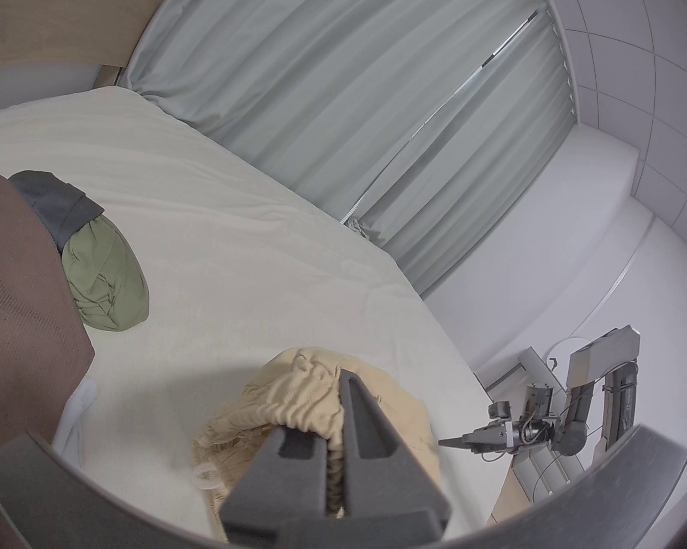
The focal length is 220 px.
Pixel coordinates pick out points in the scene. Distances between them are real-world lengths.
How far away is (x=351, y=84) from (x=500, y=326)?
2.230m

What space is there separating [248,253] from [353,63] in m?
1.038

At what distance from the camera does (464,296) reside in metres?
2.030

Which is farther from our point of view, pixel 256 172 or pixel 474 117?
pixel 474 117

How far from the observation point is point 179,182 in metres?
0.419

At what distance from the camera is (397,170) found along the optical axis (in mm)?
1262

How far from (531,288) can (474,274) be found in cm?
56.0

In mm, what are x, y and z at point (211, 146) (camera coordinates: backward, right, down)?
(-754, -557, -540)

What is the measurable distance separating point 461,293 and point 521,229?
2.802ft

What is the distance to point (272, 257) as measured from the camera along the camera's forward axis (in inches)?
19.91

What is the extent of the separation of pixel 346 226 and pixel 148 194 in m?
1.215

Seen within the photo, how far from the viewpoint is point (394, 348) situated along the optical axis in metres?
0.604

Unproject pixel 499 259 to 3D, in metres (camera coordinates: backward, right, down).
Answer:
(-1.876, 1.489, -0.121)

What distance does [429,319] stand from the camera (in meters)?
1.155

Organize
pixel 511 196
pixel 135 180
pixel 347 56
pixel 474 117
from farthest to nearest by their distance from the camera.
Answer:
pixel 511 196 → pixel 474 117 → pixel 347 56 → pixel 135 180

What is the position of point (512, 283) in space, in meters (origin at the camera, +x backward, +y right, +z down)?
(-1.796, 1.568, 0.102)

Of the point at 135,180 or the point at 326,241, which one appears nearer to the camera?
the point at 135,180

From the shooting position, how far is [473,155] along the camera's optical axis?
1.348 metres

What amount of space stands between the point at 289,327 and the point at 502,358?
8.375ft

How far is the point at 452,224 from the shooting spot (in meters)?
1.698

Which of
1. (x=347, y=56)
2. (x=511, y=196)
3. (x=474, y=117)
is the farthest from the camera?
(x=511, y=196)

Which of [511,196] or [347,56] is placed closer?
[347,56]

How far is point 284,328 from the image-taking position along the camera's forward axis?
37.2cm
